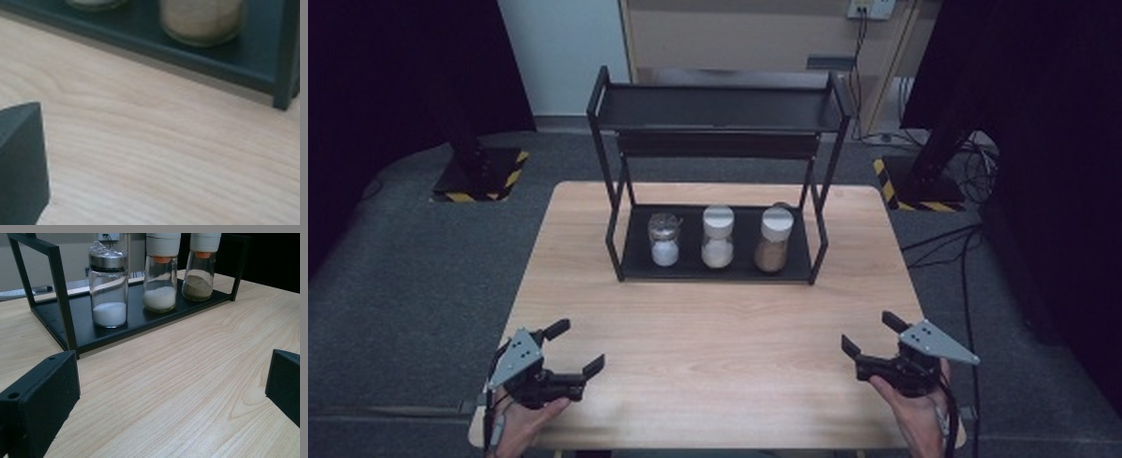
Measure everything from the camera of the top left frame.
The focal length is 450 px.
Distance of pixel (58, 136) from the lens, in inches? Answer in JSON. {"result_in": 11}
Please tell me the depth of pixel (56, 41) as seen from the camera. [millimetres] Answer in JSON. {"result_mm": 370}
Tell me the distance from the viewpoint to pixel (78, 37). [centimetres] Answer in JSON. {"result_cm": 37}
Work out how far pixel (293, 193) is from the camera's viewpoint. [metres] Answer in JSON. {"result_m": 0.23}
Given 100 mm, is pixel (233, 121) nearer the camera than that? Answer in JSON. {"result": false}
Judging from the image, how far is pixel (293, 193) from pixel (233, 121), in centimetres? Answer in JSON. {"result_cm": 6}
